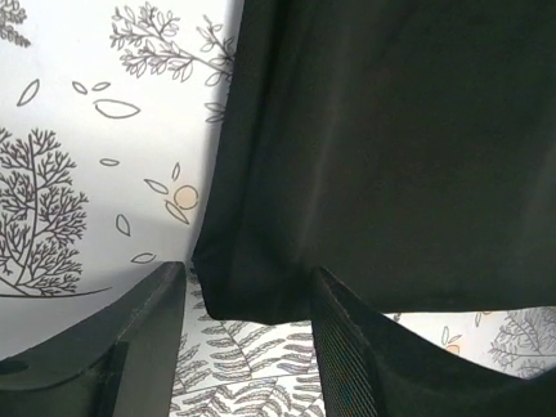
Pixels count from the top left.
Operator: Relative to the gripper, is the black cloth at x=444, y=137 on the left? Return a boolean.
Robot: false
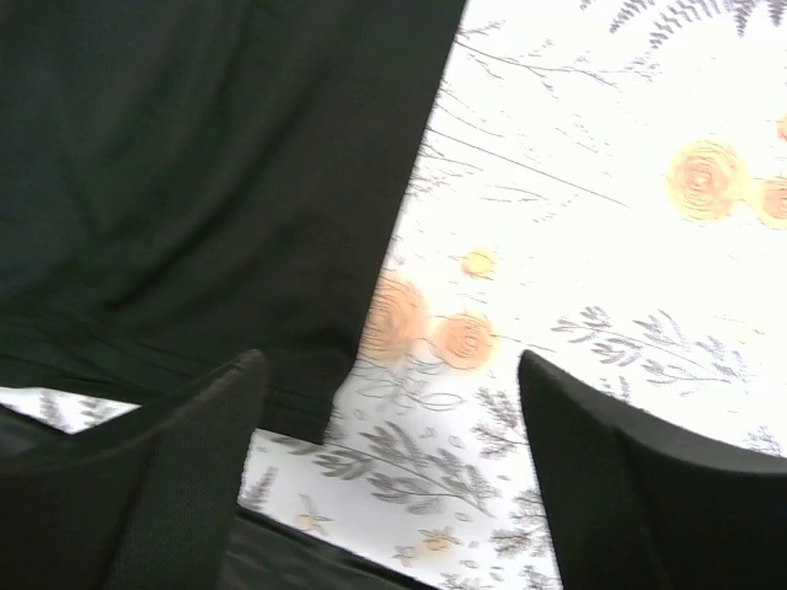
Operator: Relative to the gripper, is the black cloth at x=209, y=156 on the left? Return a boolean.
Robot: true
